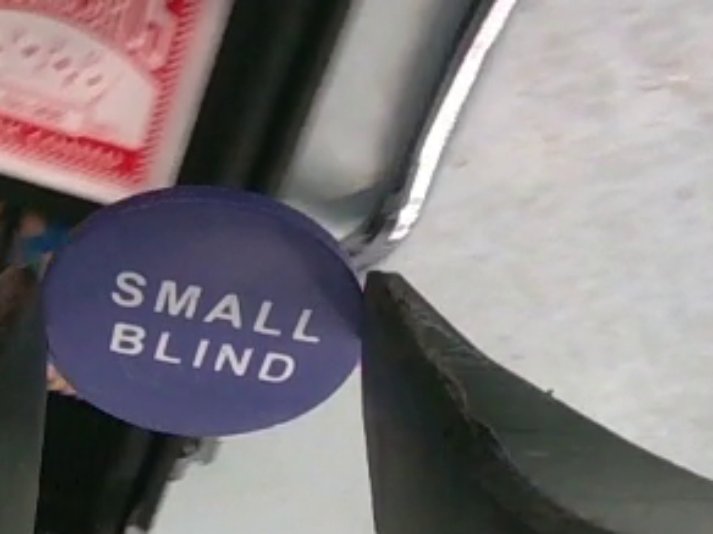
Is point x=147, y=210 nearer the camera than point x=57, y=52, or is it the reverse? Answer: Point x=147, y=210
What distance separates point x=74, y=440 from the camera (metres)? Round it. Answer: 0.26 m
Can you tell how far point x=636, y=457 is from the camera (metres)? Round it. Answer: 0.09 m
